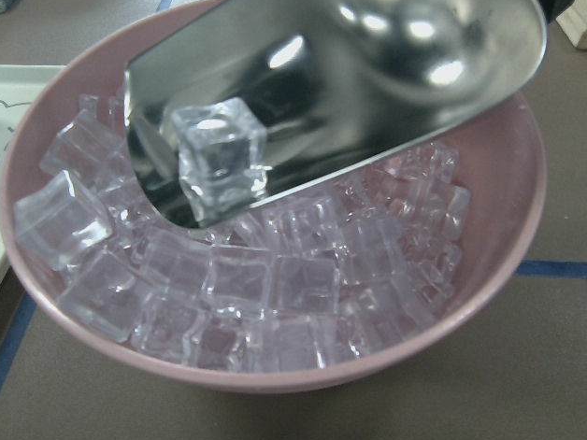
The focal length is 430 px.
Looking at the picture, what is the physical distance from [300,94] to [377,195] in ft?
0.24

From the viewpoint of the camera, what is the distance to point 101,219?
156 millimetres

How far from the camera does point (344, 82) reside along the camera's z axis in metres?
0.16

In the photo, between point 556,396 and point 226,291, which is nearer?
point 226,291

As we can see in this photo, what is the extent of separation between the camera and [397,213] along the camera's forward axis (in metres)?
0.20

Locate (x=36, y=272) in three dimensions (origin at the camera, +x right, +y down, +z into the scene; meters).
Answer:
(-0.080, 0.016, 0.136)

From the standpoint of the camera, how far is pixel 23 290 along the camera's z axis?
238 mm

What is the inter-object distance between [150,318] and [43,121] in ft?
0.33

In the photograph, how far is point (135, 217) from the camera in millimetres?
172

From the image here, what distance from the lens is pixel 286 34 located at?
165 millimetres

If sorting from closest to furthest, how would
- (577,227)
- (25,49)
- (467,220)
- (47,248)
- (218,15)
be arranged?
1. (47,248)
2. (218,15)
3. (467,220)
4. (577,227)
5. (25,49)

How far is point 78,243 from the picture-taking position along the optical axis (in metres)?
0.15

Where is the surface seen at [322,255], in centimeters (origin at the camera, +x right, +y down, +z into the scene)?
(1.2, 1.4, 17.2)

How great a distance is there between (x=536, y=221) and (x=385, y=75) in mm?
72

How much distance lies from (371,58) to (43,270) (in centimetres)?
13.4

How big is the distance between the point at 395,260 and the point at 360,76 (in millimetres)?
72

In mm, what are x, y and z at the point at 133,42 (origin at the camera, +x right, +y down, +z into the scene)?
(-78, -87, 213)

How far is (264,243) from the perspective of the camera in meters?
0.18

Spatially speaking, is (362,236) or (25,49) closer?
(362,236)

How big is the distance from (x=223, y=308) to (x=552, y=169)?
23.5 centimetres

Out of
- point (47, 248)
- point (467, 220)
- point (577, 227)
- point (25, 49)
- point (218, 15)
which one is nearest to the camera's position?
point (47, 248)

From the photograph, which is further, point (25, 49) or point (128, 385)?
point (25, 49)

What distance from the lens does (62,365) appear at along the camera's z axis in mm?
213
